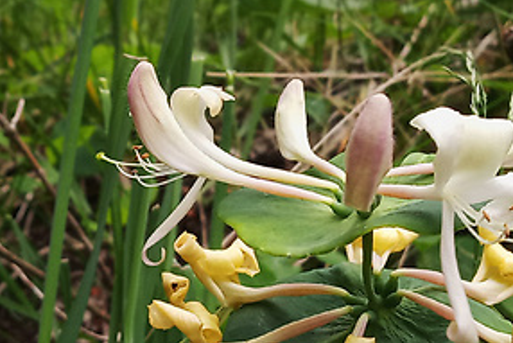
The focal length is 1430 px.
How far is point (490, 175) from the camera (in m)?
0.198
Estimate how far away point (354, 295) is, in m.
0.227
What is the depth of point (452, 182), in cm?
20.0
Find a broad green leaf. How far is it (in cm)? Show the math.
Pixel: (391, 329)
Endpoints: (226, 325), (506, 329)
Apparent size = √((506 − 226)² + (329 − 325)²) = 280 px
Physical size ≈ 4.3 cm
Distance = focal length × physical size / apparent size = 1430 × 4.3 / 280 = 22.0 cm
